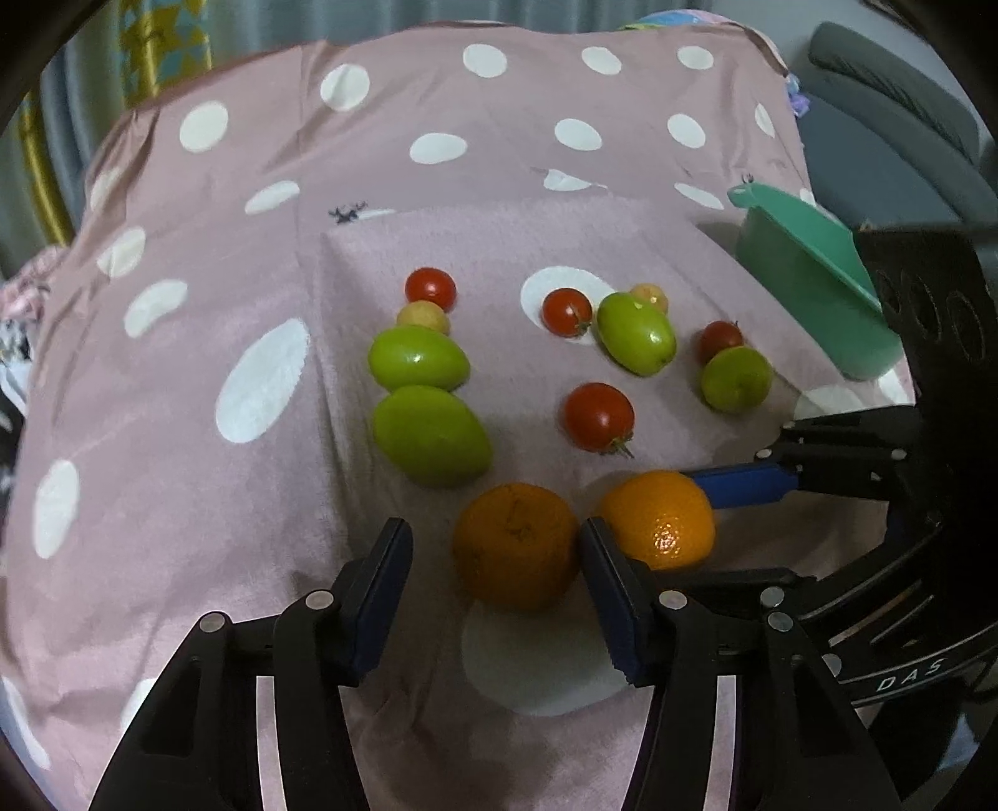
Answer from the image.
**Question:** Because of the pink polka-dot cloth at pixel (203, 463), which side of the frame is the risky lane, right or left?
**Answer:** left

**Question:** Would the green bowl at pixel (805, 257) get closer to the centre if the camera's view shifted right?
**Answer:** yes

**Question:** Does nudging the dark red tomato at pixel (435, 286) toward the right edge of the picture mean closing in on the large dark tomato at pixel (597, 415) sideways?
**Answer:** yes

**Question:** To find the large dark tomato at pixel (597, 415) in the image after spotting the dark red tomato at pixel (435, 286), should I look left or right?
**Answer:** right

